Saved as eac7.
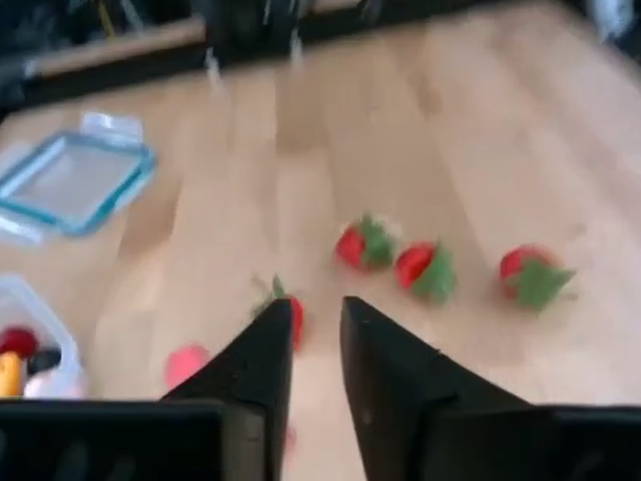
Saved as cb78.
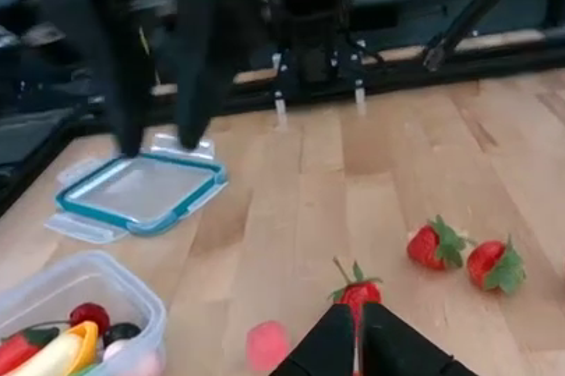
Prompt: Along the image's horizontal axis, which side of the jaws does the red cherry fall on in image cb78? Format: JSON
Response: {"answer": "left"}

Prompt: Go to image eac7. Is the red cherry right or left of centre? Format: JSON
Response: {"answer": "left"}

